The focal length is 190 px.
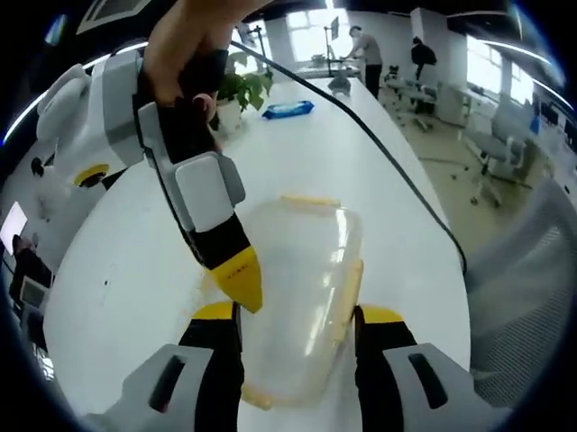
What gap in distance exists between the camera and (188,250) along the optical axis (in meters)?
0.261

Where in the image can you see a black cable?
(388,153)

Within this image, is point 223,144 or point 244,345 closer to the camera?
point 244,345

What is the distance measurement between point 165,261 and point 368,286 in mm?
296

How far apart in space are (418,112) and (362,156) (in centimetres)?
312.5

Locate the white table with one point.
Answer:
[126, 261]

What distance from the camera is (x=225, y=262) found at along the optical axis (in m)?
0.088

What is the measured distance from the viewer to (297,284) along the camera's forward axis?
0.204 meters

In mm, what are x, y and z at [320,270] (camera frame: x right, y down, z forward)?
(30, 62, 211)

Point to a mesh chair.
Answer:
(532, 270)

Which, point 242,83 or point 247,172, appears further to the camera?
point 242,83

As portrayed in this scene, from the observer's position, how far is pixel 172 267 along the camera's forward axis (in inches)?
9.50

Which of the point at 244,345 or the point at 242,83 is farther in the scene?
the point at 242,83

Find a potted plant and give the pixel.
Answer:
(239, 90)

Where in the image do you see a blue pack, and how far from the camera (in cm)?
(288, 110), 58.8 cm

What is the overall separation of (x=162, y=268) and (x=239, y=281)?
0.785 feet

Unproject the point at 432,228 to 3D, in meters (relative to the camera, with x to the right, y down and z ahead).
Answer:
(0.195, 0.017, 0.219)

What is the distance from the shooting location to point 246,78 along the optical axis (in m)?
0.475

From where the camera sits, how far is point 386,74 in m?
2.548

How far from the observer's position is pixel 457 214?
3.478 ft

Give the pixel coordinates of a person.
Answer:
(365, 54)

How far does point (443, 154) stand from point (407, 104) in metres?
1.475

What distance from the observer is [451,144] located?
5.636 ft
